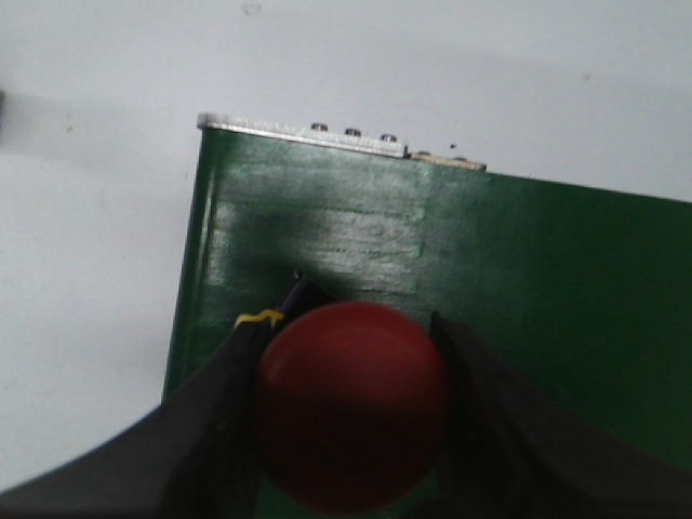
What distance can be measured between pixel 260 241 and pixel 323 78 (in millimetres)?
115

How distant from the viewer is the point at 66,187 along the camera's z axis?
25.9 cm

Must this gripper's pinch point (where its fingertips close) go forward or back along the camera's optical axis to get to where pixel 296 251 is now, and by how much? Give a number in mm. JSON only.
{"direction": "forward", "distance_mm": 86}

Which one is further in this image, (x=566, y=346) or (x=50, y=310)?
(x=50, y=310)

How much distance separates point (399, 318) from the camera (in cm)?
10.8

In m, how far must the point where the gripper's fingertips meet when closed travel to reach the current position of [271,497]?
0.108

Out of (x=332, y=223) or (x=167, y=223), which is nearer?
(x=332, y=223)

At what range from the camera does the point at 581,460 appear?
6.2 cm

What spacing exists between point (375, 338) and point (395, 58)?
0.212 m

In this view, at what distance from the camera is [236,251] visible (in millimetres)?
199

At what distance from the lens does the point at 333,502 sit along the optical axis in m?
0.096

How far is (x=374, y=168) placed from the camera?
8.08 inches

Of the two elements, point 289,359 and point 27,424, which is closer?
point 289,359

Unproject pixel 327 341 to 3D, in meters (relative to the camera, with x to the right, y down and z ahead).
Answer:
(-0.004, 0.020, 0.101)

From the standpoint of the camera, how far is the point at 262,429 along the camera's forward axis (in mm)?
94

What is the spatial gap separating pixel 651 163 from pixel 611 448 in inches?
10.76

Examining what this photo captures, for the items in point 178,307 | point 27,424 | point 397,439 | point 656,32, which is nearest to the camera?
point 397,439

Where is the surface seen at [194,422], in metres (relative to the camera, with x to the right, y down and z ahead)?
(-0.021, 0.025, 0.072)

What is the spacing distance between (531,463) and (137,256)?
0.775 feet

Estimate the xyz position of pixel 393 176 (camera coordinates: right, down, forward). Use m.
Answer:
(0.018, -0.024, 0.206)

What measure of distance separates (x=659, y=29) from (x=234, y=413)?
320 mm

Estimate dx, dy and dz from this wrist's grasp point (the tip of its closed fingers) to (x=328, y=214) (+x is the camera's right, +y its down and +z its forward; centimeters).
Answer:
(-0.7, -4.2, 8.7)

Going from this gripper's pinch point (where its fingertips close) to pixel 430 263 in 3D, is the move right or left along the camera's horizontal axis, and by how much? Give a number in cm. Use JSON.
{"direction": "right", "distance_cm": 3.3}

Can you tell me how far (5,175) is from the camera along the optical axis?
0.840 ft

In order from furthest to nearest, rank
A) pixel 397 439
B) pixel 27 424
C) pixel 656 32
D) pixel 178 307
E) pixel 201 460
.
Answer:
1. pixel 656 32
2. pixel 27 424
3. pixel 178 307
4. pixel 397 439
5. pixel 201 460

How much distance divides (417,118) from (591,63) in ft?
0.332

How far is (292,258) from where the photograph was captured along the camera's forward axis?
0.662 ft
